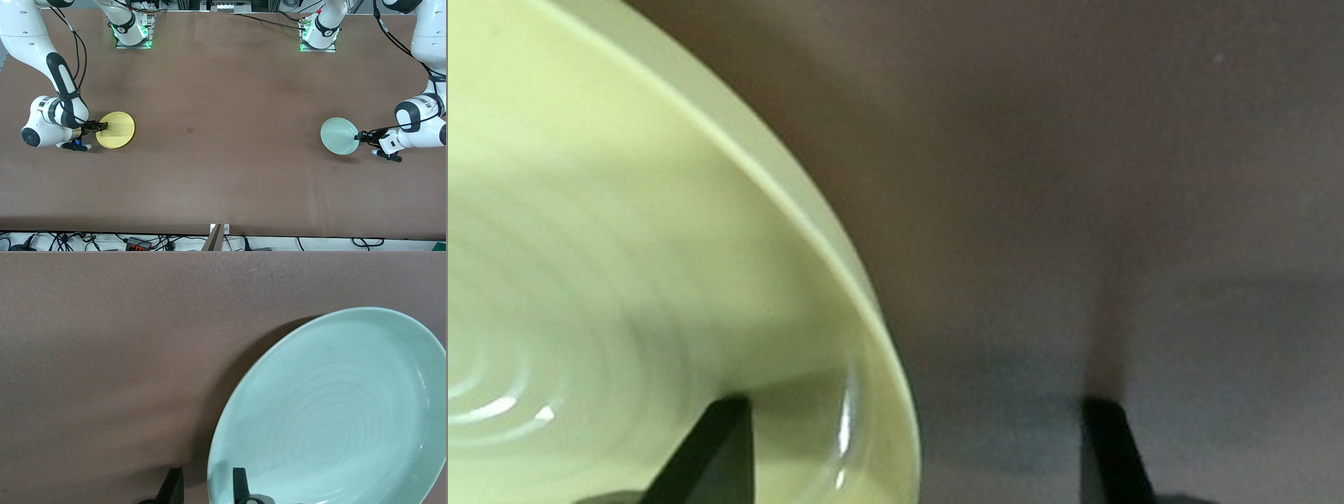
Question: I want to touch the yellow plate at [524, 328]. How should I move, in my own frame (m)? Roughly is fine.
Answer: left by 0.06 m / up by 0.03 m / back by 0.02 m

